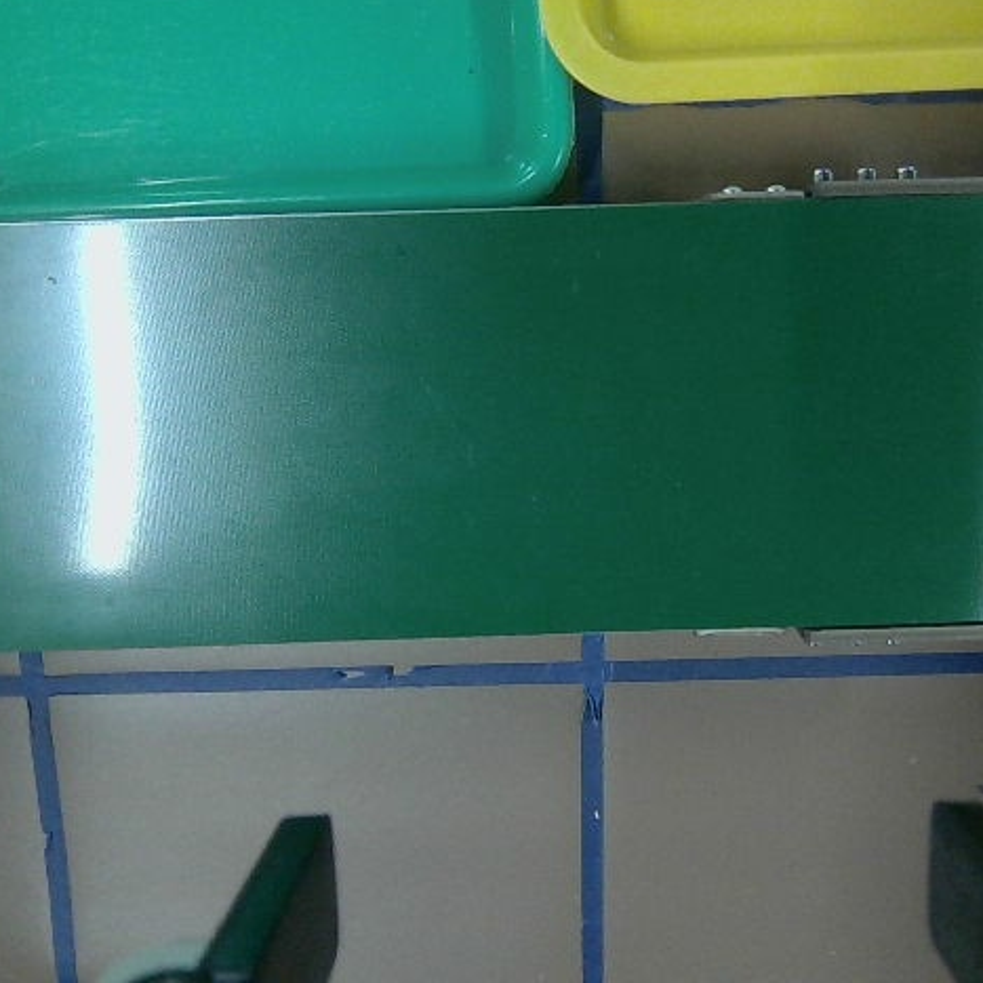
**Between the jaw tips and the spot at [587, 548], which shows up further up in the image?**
The spot at [587, 548]

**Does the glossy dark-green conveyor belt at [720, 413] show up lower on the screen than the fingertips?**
No

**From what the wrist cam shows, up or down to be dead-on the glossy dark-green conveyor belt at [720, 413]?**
Up

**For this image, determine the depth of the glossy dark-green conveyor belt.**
Approximately 338 millimetres

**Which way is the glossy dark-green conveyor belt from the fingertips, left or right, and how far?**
45 millimetres right

